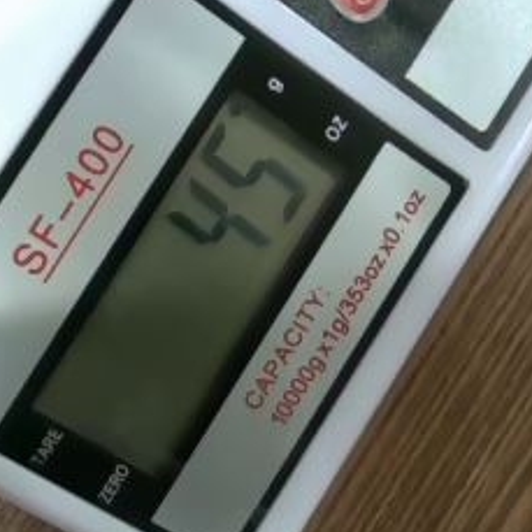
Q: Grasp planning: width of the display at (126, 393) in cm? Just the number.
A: 2.0
